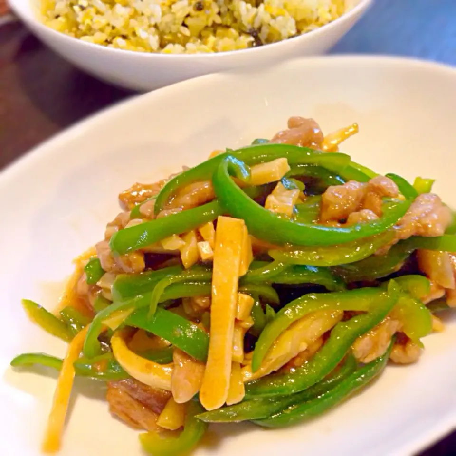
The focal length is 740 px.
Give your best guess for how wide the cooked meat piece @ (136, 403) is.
Edge to edge, the cooked meat piece @ (136, 403) spans 0.012 m.
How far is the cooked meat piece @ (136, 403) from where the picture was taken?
The cooked meat piece @ (136, 403) is at a depth of 0.205 m.
